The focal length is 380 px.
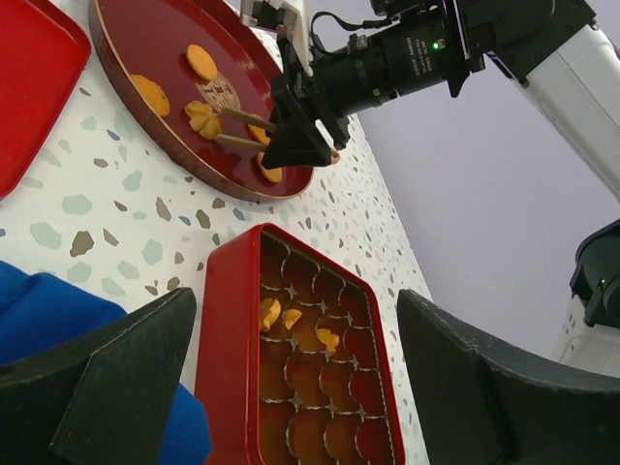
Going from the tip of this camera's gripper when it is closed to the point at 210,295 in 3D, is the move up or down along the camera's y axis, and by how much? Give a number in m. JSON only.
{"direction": "down", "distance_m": 0.023}

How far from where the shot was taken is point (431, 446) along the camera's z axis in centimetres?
10.7

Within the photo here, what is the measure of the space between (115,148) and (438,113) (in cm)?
73.5

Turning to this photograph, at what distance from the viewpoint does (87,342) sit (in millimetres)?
90

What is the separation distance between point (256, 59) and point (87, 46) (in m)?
0.285

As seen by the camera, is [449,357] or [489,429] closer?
[489,429]

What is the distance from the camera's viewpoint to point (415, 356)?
12.4 cm

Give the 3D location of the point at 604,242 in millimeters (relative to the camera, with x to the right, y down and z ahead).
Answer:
(275, 7, 356)

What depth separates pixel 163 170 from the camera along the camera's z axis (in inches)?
12.61

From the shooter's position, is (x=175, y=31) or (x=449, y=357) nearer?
(x=449, y=357)

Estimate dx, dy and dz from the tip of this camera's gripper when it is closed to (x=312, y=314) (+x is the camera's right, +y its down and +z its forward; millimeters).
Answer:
(5, 46, 189)

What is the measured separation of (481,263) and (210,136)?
0.622m

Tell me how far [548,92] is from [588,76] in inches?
1.01

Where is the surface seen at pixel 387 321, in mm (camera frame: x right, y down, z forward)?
(105, 127, 559)

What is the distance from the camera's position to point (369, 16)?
718 mm

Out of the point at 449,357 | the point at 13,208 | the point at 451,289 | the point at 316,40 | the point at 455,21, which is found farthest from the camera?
the point at 451,289

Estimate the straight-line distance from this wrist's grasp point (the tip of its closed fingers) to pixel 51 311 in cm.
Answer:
9.9

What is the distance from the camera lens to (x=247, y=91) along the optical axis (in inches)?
19.54

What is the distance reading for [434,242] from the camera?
0.830 m

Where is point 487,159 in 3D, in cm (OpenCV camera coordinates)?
(35.9, -15.9, 78.5)

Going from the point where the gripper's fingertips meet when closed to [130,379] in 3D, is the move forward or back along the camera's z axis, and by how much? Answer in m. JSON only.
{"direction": "back", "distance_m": 0.054}

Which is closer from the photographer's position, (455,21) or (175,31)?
(455,21)

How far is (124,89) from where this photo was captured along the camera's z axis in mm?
305

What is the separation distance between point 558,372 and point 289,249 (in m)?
0.271

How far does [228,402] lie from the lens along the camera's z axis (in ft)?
0.767

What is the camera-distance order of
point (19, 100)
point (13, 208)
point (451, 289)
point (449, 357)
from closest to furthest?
point (449, 357)
point (13, 208)
point (19, 100)
point (451, 289)
